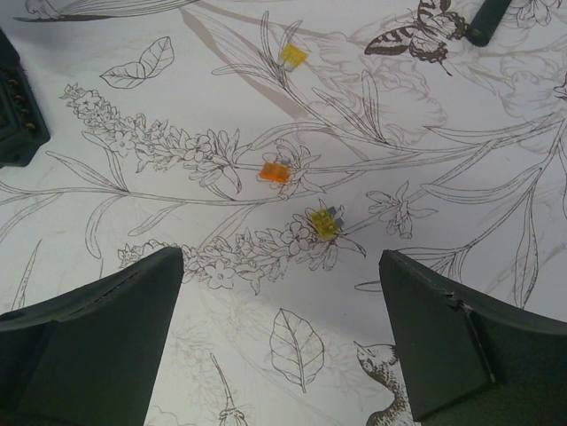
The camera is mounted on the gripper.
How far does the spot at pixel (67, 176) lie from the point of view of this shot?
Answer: Around 26.6cm.
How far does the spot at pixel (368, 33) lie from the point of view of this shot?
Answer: Around 27.2cm.
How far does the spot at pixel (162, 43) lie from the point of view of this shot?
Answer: Around 29.1cm.
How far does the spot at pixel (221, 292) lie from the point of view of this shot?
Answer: Around 23.0cm.
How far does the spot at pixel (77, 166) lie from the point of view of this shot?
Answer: Around 26.8cm.
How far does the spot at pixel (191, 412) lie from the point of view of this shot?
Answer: Around 21.2cm.
